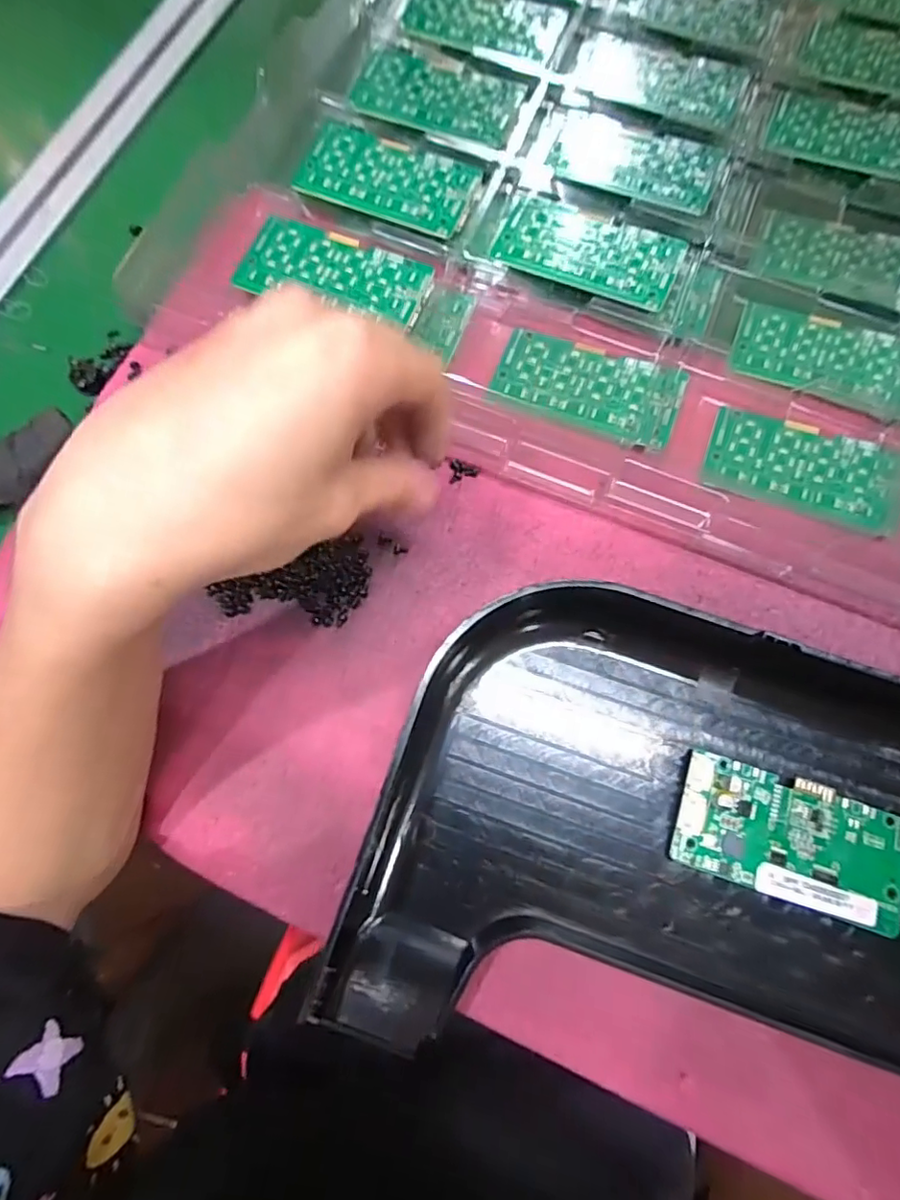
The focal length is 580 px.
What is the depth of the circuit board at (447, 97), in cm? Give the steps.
Opposite edges: (360, 74), (514, 122)
Actual size ≈ 9.2 cm
Apparent size = √((514 − 360)² + (122 − 74)²) = 161 px
Depth = focal length × actual size ÷ apparent size = 580 × 9.2 ÷ 161 = 33.1 cm
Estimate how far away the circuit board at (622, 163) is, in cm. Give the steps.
Opposite edges: (548, 125), (720, 175)
Actual size ≈ 10.0 cm
Apparent size = √((720 − 548)² + (175 − 125)²) = 179 px
Depth = focal length × actual size ÷ apparent size = 580 × 10.0 ÷ 179 = 32.4 cm
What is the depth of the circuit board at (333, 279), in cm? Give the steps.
Opposite edges: (244, 254), (428, 296)
Actual size ≈ 9.7 cm
Apparent size = √((428 − 244)² + (296 − 254)²) = 189 px
Depth = focal length × actual size ÷ apparent size = 580 × 9.7 ÷ 189 = 29.8 cm
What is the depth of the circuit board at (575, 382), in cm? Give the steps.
Opposite edges: (500, 358), (677, 414)
Actual size ≈ 9.6 cm
Apparent size = √((677 − 500)² + (414 − 358)²) = 186 px
Depth = focal length × actual size ÷ apparent size = 580 × 9.6 ÷ 186 = 29.9 cm
